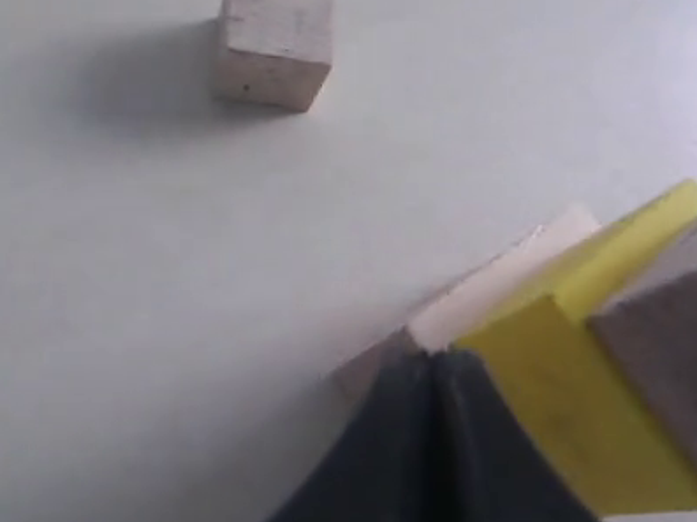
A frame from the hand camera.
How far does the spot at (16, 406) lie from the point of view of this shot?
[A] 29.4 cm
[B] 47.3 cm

[A] 29.4 cm

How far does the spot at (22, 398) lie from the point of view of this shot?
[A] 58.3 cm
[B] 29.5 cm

[B] 29.5 cm

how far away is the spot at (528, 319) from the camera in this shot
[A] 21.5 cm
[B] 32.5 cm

[A] 21.5 cm

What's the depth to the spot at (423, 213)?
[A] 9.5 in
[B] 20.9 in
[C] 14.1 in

[C] 14.1 in

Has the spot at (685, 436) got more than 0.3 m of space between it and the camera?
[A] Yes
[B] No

[B] No

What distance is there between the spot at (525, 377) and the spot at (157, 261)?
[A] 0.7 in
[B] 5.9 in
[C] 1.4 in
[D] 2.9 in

[B] 5.9 in

